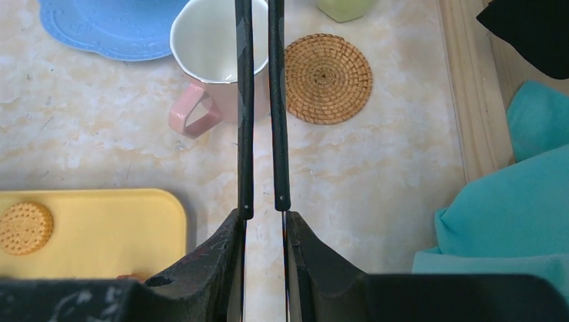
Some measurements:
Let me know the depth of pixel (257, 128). 351 mm
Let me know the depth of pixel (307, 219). 329 mm
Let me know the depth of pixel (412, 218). 332 mm
